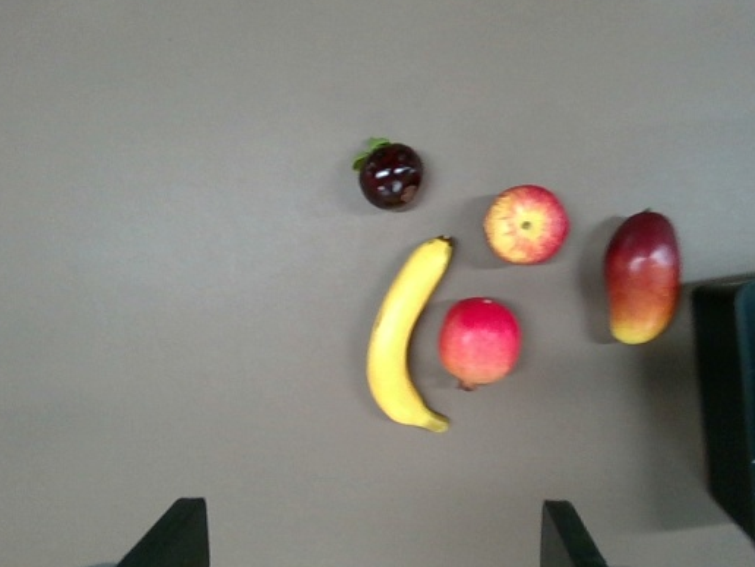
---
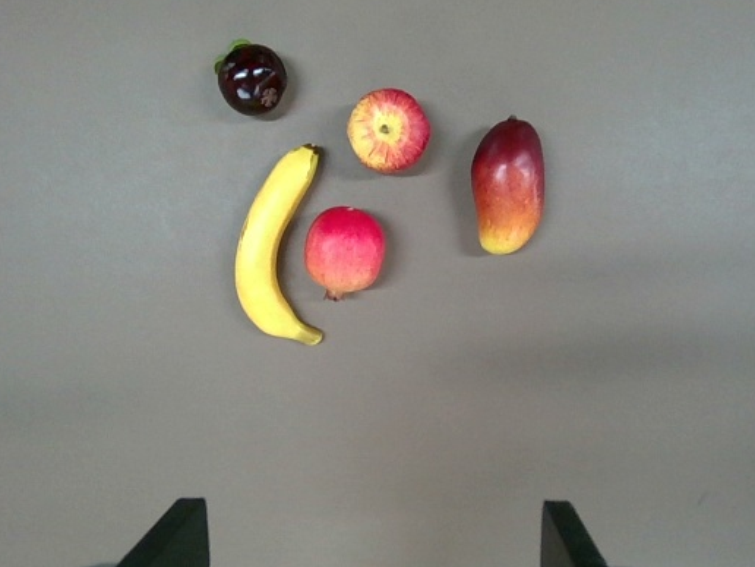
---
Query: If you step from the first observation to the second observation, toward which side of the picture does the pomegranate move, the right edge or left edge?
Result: left edge
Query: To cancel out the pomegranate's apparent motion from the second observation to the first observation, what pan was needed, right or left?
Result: right
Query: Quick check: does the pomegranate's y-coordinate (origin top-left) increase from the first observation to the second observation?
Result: no
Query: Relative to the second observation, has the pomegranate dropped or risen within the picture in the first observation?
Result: dropped
